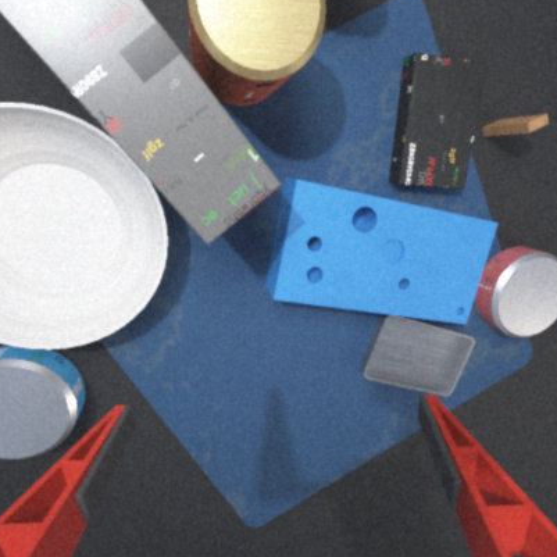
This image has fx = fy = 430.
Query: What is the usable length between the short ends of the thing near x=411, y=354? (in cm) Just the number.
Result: 9.9
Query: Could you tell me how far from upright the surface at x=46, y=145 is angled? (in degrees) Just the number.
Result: 45
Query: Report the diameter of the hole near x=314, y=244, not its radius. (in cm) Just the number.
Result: 1.2
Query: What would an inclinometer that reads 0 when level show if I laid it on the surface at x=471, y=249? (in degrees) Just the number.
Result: 0
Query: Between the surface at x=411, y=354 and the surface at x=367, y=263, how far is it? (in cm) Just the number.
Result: 13.1
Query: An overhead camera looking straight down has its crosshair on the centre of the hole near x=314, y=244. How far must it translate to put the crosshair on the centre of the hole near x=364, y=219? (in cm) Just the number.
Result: 4.3
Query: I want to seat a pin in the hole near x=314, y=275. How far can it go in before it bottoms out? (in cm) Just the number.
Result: 1.6
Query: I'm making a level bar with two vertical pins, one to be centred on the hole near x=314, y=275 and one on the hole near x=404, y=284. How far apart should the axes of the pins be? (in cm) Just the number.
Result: 7.8
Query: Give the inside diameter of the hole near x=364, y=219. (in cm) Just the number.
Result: 2.1
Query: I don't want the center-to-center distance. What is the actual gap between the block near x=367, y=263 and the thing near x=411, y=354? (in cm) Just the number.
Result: 0.9
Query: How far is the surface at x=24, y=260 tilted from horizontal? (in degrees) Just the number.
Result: 0
